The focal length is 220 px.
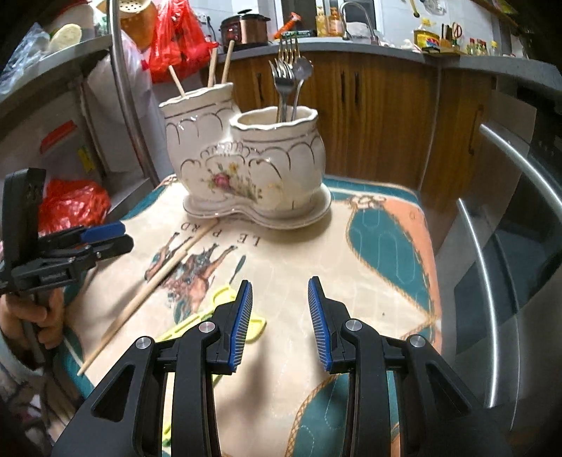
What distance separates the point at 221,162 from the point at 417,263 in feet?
0.707

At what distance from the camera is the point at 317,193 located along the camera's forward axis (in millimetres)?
239

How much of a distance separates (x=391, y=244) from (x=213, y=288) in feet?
0.598

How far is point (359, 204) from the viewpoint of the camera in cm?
25.8

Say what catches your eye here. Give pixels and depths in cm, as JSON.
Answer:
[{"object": "printed cloth", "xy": [351, 246], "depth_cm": 21.2}, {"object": "ceramic holder", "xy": [253, 165], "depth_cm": 17.7}]

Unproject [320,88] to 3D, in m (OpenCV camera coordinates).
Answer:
(0.178, -0.657, 0.820)

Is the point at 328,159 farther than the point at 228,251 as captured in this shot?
Yes

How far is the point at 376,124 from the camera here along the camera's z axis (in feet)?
2.750

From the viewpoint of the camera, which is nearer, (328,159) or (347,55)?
(347,55)

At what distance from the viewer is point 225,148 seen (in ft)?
0.614

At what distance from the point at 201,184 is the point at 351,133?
925 millimetres

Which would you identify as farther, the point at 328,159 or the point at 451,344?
the point at 328,159

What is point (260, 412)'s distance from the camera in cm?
10.8

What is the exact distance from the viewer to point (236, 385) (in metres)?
0.124

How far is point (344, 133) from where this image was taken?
0.937 metres

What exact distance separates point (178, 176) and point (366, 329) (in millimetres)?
224

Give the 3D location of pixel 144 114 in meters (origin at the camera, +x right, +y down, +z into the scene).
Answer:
(-0.559, -0.484, 0.658)

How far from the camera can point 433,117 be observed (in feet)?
2.256
